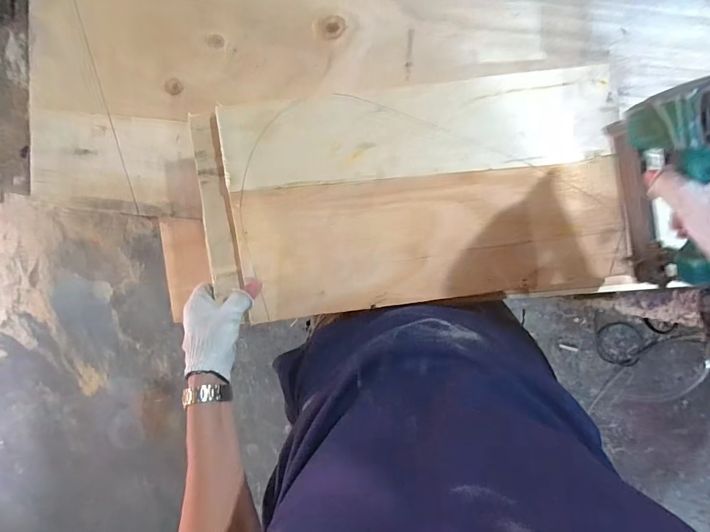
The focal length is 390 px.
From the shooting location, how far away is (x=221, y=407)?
18.26 inches

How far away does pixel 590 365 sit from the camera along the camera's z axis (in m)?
1.257

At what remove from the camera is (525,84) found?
500 millimetres

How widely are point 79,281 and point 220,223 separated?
1.153 m

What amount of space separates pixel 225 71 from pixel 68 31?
223 millimetres

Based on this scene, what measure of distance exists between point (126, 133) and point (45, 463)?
5.154 feet

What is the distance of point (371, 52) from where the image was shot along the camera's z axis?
548 mm

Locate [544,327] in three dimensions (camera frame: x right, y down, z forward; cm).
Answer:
(65.1, 21.1, 128.3)

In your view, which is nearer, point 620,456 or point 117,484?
point 620,456

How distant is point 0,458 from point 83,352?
0.559m

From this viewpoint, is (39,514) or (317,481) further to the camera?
(39,514)

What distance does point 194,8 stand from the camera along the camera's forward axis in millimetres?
561

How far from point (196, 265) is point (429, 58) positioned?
46.5 cm

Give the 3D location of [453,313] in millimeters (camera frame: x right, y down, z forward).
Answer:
(128, 62, 490)

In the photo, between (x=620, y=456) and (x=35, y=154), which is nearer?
(x=35, y=154)

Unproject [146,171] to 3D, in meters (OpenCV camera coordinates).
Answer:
(-0.310, -0.141, 0.598)

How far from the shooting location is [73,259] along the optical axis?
4.486 ft

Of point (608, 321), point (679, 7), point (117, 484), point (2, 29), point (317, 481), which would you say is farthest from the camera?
point (117, 484)

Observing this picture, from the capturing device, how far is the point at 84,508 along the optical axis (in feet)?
4.962

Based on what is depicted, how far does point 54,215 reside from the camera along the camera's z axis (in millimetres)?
1335

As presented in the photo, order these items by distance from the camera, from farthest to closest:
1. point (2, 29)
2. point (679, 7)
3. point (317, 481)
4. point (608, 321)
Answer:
point (608, 321) > point (2, 29) > point (679, 7) > point (317, 481)

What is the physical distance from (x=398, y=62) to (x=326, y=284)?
329 millimetres

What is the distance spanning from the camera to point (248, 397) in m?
1.439
